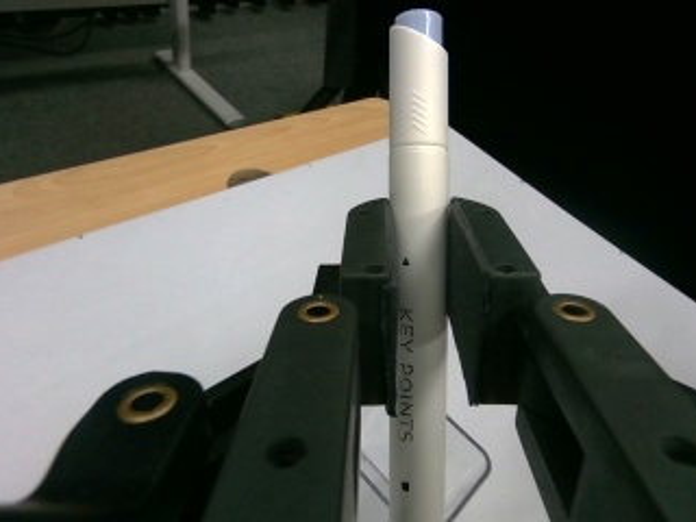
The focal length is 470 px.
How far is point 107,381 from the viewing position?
10.86 inches

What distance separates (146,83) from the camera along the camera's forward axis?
1.719 metres

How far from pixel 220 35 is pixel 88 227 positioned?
197.4 centimetres

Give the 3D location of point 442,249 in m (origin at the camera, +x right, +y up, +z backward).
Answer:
(0.020, 0.003, -0.097)

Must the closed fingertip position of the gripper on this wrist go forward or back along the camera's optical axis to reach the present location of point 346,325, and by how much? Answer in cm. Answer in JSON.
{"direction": "back", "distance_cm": 3.8}

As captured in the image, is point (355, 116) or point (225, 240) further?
point (355, 116)

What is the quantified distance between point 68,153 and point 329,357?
1.568 metres

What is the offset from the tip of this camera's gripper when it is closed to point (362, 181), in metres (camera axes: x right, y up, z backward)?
(0.001, 0.071, -0.343)

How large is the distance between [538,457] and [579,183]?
26.56 inches

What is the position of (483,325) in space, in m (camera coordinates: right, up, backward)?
(0.023, -0.011, -0.078)

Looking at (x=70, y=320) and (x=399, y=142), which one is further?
(x=70, y=320)

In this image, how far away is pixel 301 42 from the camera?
217.5 cm

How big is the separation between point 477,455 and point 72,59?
6.457 ft

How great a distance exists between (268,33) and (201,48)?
0.374 metres

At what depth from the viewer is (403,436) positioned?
0.314 ft

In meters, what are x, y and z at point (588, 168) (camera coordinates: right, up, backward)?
(0.339, 0.131, -0.638)

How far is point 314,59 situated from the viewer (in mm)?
2077

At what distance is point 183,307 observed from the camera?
12.51 inches

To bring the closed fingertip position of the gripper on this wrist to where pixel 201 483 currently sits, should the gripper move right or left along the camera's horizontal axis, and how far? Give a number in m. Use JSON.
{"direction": "left", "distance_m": 0.032}

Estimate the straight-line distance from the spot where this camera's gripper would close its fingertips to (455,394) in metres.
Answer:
0.231

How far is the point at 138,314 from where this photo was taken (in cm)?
30.8

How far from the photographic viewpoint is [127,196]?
40.3 cm

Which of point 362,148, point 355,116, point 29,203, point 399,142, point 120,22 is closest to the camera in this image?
point 399,142

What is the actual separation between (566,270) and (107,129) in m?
1.482

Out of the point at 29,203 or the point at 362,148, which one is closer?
the point at 29,203

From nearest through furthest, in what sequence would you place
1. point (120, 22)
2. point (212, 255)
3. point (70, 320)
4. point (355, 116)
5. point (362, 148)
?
1. point (70, 320)
2. point (212, 255)
3. point (362, 148)
4. point (355, 116)
5. point (120, 22)

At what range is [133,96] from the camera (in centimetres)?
164.6
